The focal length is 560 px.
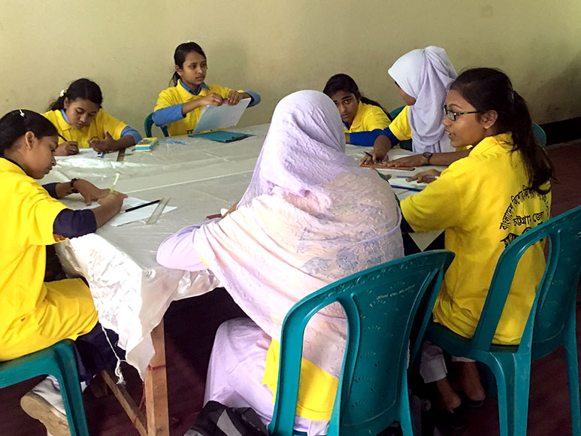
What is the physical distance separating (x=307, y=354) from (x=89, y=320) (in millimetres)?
709

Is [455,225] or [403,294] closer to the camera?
[403,294]

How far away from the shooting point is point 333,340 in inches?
46.4

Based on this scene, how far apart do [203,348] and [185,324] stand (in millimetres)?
203

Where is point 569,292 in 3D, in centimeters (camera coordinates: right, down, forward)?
(74, 20, 147)

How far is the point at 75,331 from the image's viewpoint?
1.54m

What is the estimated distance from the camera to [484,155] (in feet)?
4.94

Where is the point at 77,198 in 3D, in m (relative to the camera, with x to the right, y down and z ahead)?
(-0.68, -0.06, 1.81)

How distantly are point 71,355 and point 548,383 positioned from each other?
1618mm

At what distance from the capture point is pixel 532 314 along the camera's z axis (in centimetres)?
138

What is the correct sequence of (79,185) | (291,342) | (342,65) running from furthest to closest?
(342,65) → (79,185) → (291,342)

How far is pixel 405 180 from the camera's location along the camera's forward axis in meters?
2.04

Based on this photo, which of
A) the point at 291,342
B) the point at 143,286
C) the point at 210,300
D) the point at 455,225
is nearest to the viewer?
the point at 291,342

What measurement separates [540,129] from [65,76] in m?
2.46

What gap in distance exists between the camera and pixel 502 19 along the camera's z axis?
5.03 m

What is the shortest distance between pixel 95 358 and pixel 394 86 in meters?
3.58

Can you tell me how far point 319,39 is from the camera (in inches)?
158

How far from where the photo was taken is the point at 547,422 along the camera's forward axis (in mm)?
1819

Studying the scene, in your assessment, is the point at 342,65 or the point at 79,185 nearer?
the point at 79,185

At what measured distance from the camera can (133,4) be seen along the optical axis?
127 inches

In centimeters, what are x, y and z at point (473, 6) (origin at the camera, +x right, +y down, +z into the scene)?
(158, -182, 480)

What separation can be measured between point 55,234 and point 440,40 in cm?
404

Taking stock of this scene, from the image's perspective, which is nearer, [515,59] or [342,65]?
[342,65]
